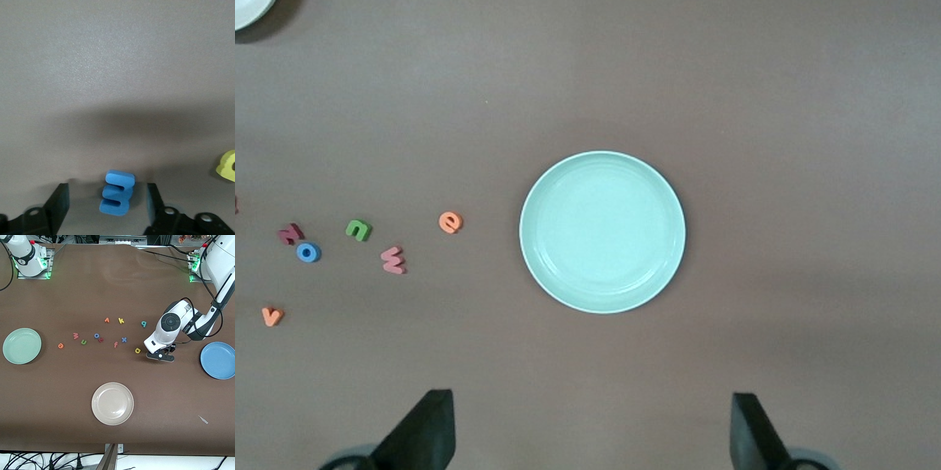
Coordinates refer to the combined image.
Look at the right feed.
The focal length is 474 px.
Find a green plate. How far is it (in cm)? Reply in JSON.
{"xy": [602, 231], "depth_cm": 58.5}
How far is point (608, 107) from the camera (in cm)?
56.1
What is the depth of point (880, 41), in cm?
53.6
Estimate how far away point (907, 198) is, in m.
0.569
